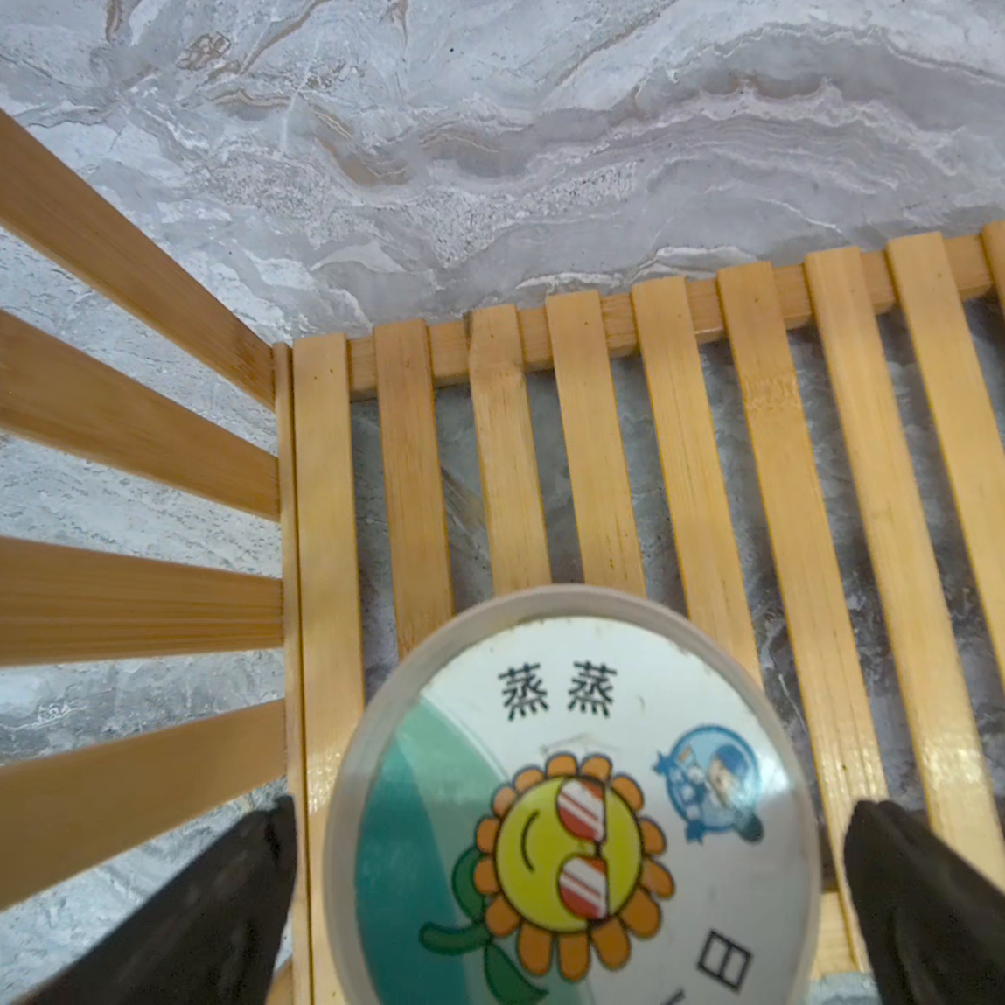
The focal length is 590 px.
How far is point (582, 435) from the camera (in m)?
0.197
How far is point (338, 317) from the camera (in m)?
0.232
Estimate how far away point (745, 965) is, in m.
0.091
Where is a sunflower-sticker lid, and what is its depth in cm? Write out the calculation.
Pixel: (570, 846)
Opposite edges: (333, 795), (809, 795)
Apparent size = 809 − 333 = 476 px
Actual size ≈ 7.9 cm
Depth = focal length × actual size / apparent size = 590 × 7.9 / 476 = 9.8 cm
